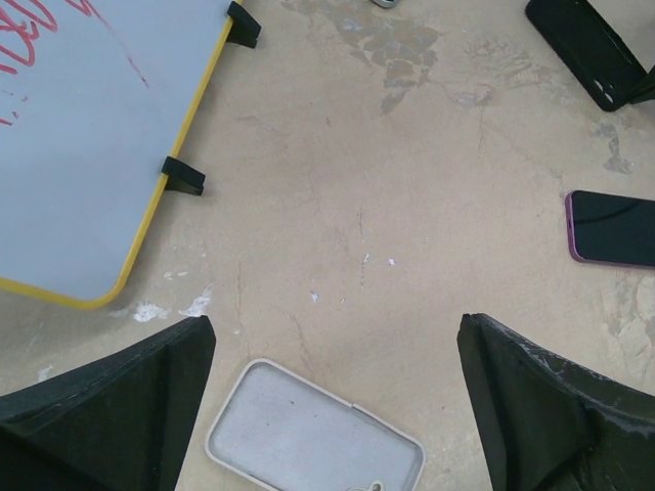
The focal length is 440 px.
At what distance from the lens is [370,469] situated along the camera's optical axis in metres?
0.317

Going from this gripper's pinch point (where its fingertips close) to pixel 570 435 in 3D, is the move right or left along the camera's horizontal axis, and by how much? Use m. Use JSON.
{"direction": "right", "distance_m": 0.040}

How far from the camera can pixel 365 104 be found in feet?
1.316

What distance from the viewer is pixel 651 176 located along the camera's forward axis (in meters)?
0.429

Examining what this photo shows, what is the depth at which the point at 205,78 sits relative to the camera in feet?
1.160

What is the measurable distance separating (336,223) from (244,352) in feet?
0.409

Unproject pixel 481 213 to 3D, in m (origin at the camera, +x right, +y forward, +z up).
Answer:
(0.140, 0.389, 0.029)

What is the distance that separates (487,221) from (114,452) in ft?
1.167

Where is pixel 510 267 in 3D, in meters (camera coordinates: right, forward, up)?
(0.163, 0.379, -0.019)

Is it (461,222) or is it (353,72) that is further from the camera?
(353,72)

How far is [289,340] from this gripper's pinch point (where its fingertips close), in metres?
0.197

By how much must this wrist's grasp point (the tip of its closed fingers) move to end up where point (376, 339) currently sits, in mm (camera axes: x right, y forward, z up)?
(35, 198, -48)

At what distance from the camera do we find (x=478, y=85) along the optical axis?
1.398 feet

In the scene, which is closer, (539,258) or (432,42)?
(539,258)

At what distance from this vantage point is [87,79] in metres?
0.280

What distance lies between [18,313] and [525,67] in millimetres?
494

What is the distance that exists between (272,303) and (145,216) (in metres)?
0.110

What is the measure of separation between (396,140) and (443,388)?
217 mm

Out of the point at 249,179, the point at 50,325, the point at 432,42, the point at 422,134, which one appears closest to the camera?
the point at 50,325

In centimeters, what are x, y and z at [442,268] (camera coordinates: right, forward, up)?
(9.9, 37.0, -2.0)

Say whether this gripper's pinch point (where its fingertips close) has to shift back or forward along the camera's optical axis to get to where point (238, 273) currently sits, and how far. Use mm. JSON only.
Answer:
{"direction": "forward", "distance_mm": 197}

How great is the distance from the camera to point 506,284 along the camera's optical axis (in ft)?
1.227

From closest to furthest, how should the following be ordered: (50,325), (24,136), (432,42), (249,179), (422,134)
(24,136), (50,325), (249,179), (422,134), (432,42)

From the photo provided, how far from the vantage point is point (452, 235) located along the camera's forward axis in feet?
1.244

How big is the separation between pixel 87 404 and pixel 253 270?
26.2 centimetres

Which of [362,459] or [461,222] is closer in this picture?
[362,459]

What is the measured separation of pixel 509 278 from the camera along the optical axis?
37.6 centimetres
